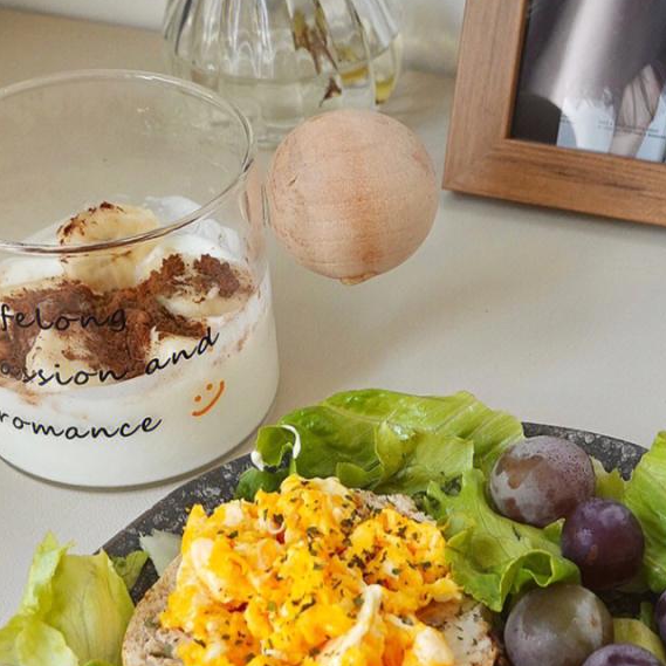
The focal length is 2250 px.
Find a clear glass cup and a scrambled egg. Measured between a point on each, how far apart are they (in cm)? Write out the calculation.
Clear glass cup: pixel (102, 275), depth ≈ 62.0 cm
Scrambled egg: pixel (311, 604), depth ≈ 53.3 cm
Gap in the image plane ≈ 10.7 cm
Depth gap = 62.0 − 53.3 = 8.7 cm
Total distance = √(gap in the image plane² + depth gap²) = √(10.7² + 8.7²) = 13.8 cm
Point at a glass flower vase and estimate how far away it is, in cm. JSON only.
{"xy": [280, 1], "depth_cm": 73.9}
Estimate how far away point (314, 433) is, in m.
0.605
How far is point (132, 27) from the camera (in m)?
0.840
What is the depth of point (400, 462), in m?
0.606
